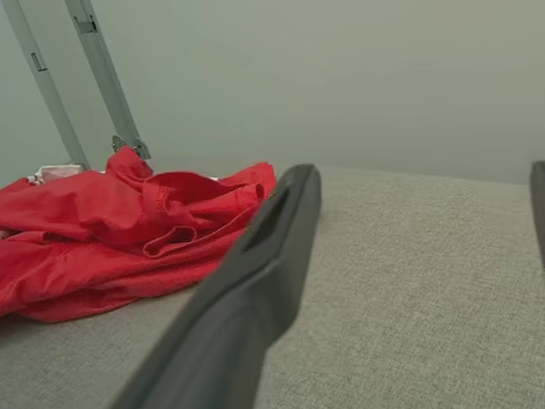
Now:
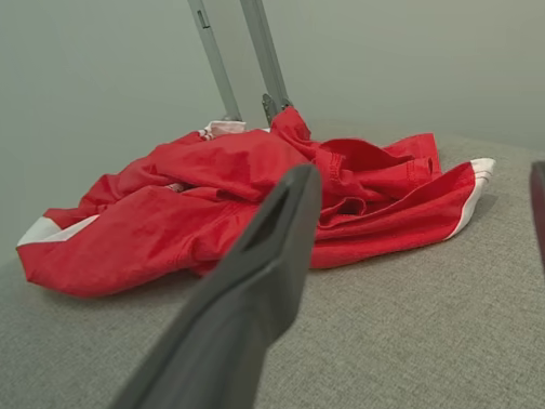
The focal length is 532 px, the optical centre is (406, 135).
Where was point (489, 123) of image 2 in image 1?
[333, 149]
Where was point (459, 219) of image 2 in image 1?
hidden
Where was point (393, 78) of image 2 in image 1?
[247, 110]
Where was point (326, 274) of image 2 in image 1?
[155, 301]
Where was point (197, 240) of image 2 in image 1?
[22, 283]
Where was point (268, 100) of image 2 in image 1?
[118, 141]
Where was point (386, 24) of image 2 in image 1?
[236, 58]
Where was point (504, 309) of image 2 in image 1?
[321, 309]
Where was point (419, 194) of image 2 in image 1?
[247, 216]
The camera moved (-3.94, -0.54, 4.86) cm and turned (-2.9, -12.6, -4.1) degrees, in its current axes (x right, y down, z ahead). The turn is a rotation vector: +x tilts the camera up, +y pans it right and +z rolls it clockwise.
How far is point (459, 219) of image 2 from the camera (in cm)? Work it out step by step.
Match in image 1: hidden, so can't triangulate
Depth by eye ~ 35.2 cm
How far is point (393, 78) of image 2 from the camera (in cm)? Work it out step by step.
Match in image 1: (247, 110)
Lens distortion: small
With the camera's turn undone = (247, 110) rotated by (2.9, 12.6, 4.1) degrees = (371, 78)
Parallax in x = 371 - 393 = -22 px
Pixels from centre = 371 - 406 = -35 px
Depth = (focal length * move right - pixels from centre * move ahead) / parallax = (532 * (-3.94) - (-35) * 4.86) / (-22) = (-2096.08 - (-170.1)) / (-22) = -1925.98 / (-22) = 87.5 cm
